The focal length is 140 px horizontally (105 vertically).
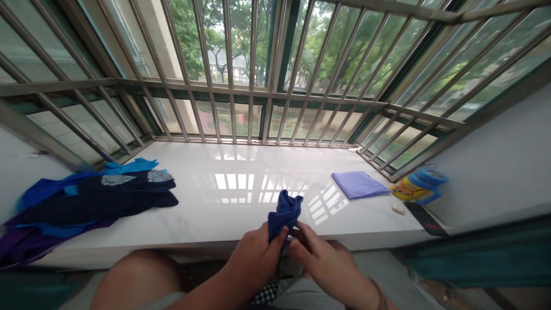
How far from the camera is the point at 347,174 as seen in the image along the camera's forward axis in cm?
77.0

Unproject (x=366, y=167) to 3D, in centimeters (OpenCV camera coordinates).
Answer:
(62.4, 11.0, 96.7)

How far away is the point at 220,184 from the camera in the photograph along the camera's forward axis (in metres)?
1.428

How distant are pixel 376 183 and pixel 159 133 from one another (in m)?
1.406

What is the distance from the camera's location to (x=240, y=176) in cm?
135.6

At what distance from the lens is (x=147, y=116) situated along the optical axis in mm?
787

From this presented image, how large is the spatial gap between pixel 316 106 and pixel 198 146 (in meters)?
0.830

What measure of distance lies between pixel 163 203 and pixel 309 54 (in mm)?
1076

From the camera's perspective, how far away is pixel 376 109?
89.5 cm

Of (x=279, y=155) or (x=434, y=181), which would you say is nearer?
(x=434, y=181)

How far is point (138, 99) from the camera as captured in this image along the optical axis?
0.701 m

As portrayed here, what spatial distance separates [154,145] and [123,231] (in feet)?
2.432

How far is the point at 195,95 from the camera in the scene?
72.8cm

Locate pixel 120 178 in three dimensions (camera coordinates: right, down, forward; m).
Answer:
(-0.598, 0.119, 0.519)

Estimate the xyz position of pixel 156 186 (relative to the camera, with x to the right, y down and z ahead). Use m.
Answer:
(-0.479, 0.167, 0.545)

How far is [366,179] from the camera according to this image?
2.479 feet

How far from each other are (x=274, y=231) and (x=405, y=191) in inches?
28.80

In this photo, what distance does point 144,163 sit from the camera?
2.139ft

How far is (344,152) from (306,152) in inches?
11.17
